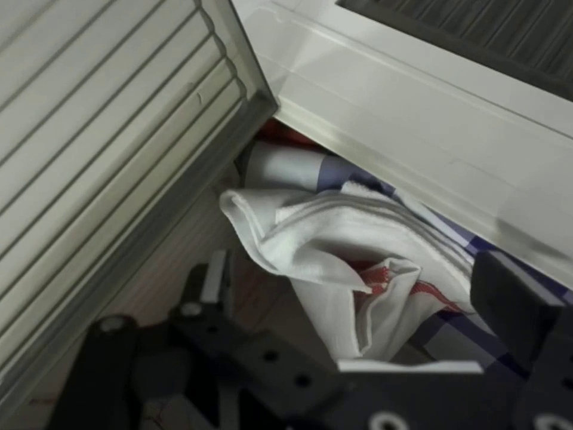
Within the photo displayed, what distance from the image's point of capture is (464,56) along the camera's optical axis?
0.654ft

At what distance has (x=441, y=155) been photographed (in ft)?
0.599

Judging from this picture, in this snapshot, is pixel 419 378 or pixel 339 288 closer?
pixel 419 378

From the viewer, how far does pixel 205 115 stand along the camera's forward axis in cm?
18.6

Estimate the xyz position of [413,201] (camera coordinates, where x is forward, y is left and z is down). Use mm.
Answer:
(216, -62, -7)

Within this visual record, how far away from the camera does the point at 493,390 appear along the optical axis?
9.2cm

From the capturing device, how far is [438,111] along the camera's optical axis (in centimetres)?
18.9

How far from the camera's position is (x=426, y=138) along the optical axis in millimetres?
186

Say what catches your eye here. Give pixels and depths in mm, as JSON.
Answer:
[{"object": "blue-checked cloth", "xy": [285, 167], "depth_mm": 251}]

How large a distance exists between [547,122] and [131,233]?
0.176 meters

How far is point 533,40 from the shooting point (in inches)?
7.84

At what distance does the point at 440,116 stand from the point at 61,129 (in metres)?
0.147

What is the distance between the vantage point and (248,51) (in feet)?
0.608

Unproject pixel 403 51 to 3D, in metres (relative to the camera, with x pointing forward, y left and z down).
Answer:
(0.204, -0.054, -0.076)

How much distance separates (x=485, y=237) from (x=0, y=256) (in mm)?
179

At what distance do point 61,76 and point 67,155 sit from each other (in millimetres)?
26

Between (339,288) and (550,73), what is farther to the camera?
(339,288)

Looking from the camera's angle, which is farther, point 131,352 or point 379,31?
point 379,31
